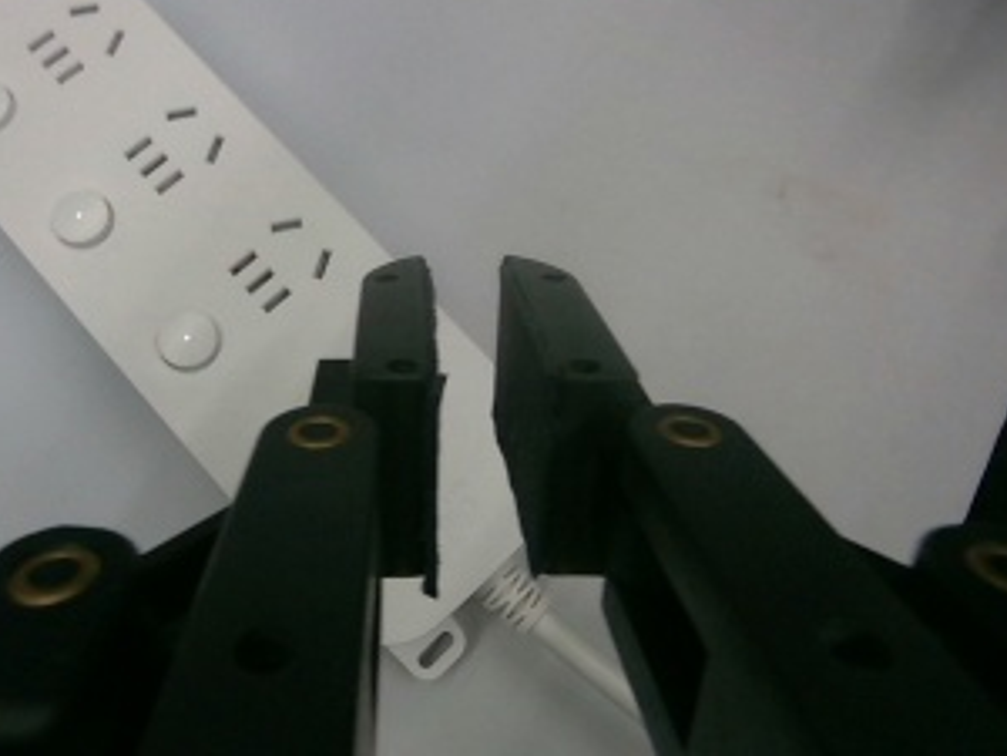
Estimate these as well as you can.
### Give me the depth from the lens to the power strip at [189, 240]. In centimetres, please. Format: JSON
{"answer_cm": 18.1}

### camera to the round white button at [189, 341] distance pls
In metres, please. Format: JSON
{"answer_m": 0.173}

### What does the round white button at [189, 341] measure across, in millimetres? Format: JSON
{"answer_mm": 14}

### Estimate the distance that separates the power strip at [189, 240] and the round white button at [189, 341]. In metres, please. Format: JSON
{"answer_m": 0.027}

